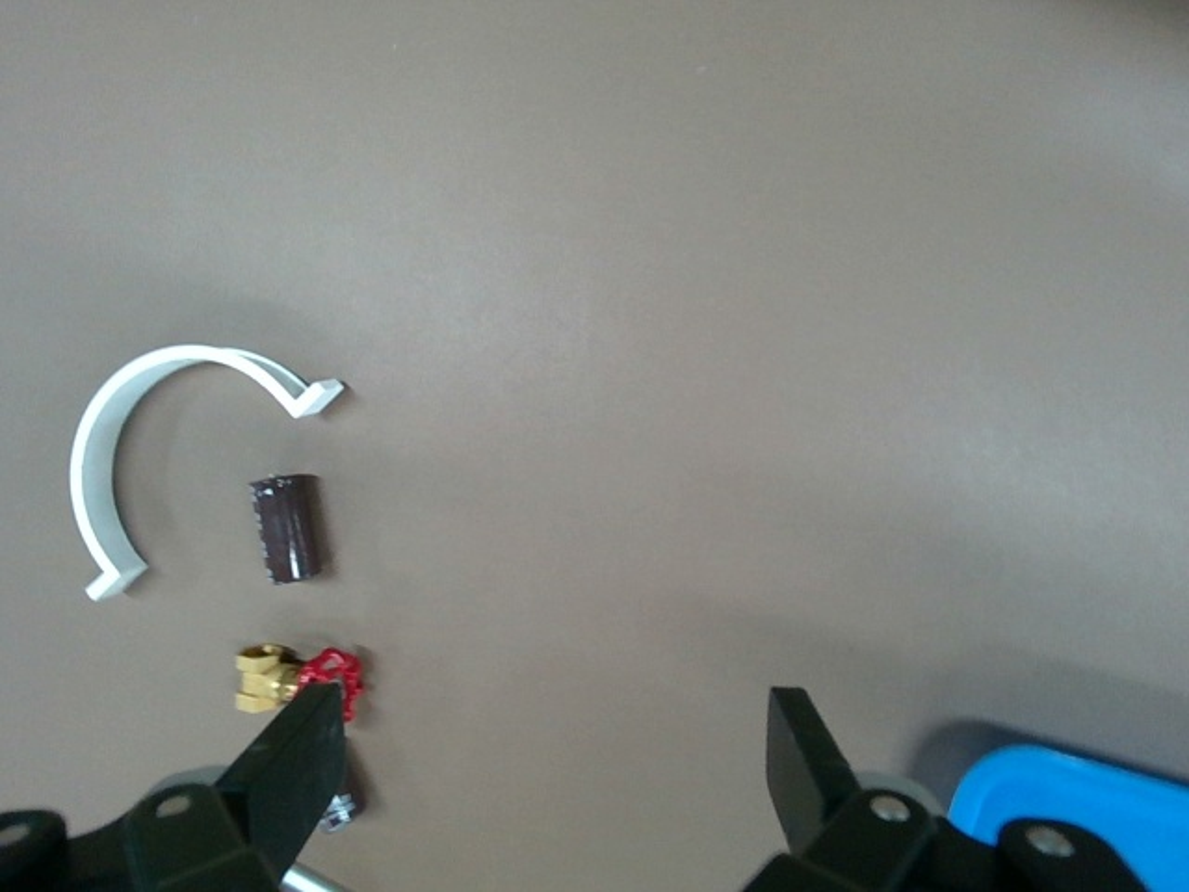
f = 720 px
* **viewer distance to the white curved plastic clip (centimetres):** 43.5
* **the dark cylindrical capacitor breadth (centimetres):** 3.6
* **length of the dark cylindrical capacitor (centimetres):** 6.2
* **viewer distance to the dark cylindrical capacitor (centimetres):** 41.6
